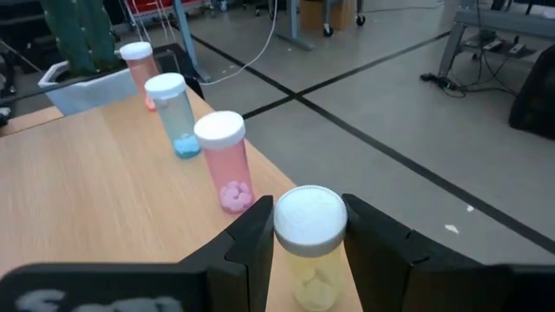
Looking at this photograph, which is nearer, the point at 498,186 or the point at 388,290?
the point at 388,290

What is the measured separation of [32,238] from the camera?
0.176m

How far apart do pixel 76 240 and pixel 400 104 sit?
7.204 ft

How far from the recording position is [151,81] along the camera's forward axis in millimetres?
191

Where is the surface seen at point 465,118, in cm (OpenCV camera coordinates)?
(126.7, -26.7, 188.3)

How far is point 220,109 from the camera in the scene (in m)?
2.174

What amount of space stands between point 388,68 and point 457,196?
1506 mm

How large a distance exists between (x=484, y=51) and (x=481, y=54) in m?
0.022

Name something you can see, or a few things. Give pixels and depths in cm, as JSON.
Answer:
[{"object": "yellow bottle", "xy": [309, 251], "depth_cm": 9.1}]

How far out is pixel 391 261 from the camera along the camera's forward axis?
0.065m

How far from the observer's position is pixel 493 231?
48.90 inches

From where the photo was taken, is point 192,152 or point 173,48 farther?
point 173,48

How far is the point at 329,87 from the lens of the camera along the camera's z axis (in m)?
2.308

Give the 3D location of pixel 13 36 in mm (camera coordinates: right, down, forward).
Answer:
(-2656, -1210, 2782)

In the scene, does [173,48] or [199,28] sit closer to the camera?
[173,48]

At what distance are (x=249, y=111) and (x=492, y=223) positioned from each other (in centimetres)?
161.3

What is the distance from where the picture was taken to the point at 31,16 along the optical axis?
2922 mm

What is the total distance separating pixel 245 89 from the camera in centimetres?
238.7
